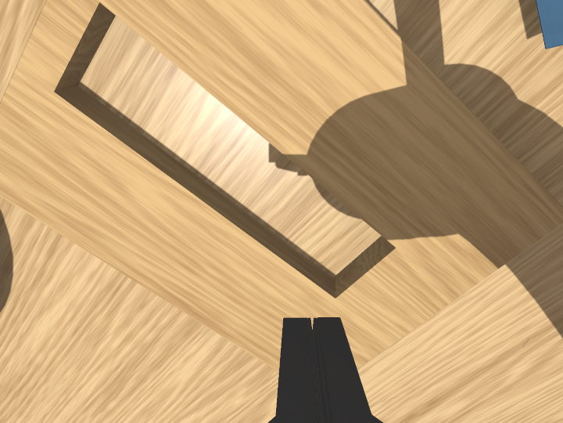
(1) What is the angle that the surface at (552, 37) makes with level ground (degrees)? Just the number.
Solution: 54
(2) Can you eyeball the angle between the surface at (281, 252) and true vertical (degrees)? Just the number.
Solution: 1
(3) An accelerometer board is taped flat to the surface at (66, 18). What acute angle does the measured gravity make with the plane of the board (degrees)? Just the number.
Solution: 90
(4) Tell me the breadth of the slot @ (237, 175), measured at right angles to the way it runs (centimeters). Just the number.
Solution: 4.0
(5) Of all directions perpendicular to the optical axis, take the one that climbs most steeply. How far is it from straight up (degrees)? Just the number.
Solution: 63
